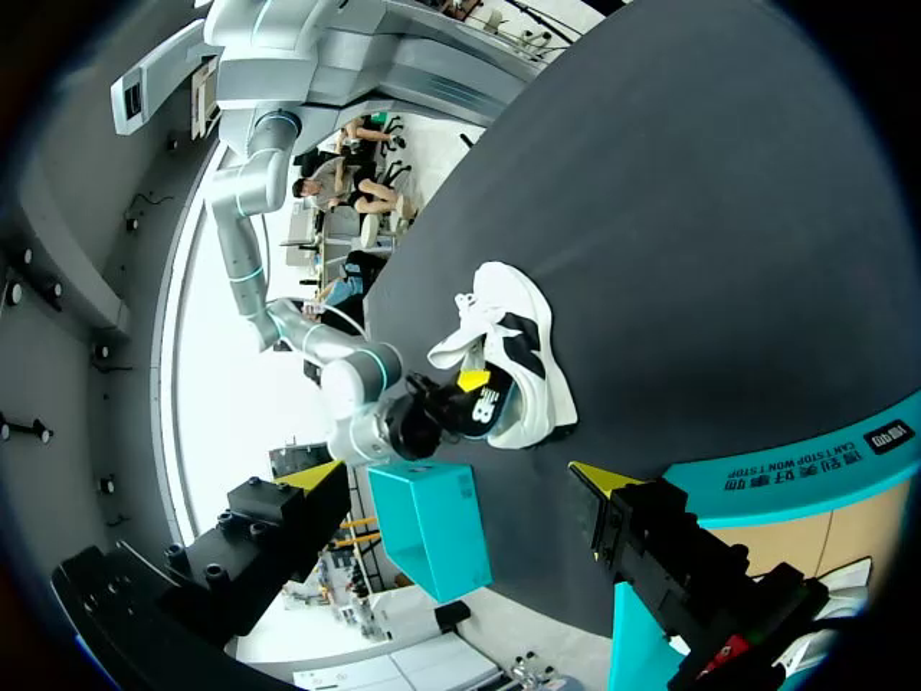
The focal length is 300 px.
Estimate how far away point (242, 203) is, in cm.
44.7
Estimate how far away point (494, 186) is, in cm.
51.3
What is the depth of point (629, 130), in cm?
27.0
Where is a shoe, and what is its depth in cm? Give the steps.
Location: (507, 315)
Opposite edges: (462, 295), (556, 426)
Size in pixels = √((556 - 462)² + (426 - 295)²) = 161 px
Actual size ≈ 23.6 cm
Depth = focal length × actual size / size in pixels = 300 × 23.6 / 161 = 44.0 cm
